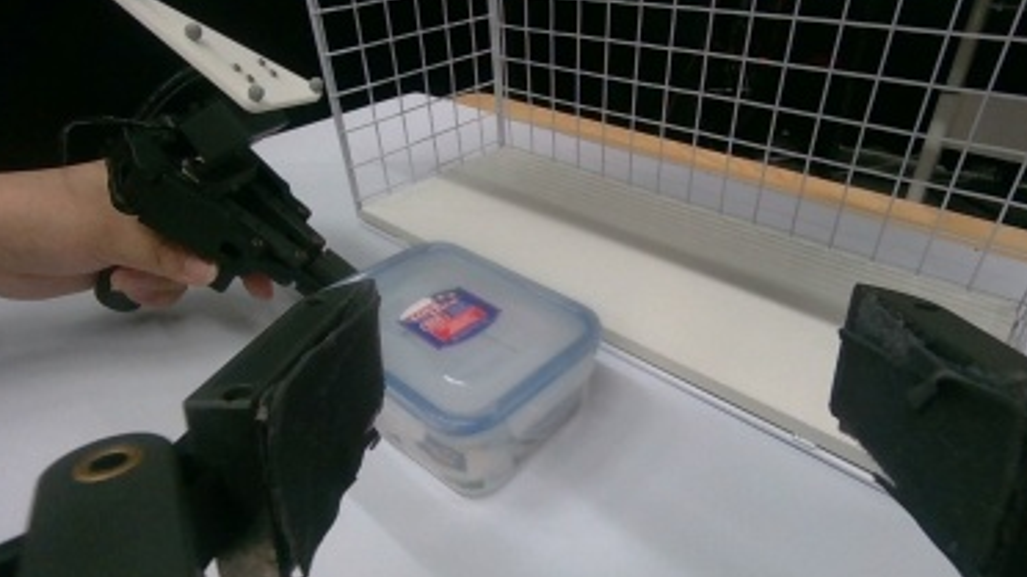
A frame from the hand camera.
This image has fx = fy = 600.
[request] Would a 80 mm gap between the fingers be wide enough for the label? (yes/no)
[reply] yes
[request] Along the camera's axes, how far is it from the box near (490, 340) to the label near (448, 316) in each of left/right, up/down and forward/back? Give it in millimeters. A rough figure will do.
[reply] left: 20 mm, up: 10 mm, forward: 15 mm
